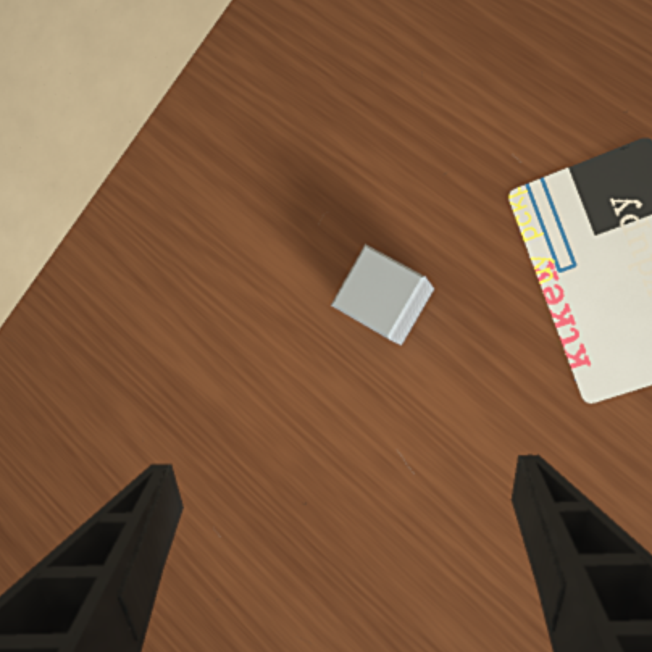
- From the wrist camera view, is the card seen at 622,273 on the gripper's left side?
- No
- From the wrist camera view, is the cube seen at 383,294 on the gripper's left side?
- No
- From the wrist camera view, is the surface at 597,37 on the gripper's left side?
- No
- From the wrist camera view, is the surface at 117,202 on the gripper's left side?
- Yes
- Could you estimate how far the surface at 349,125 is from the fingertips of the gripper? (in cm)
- 17.2 cm
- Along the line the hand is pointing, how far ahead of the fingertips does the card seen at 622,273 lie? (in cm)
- 10.5 cm
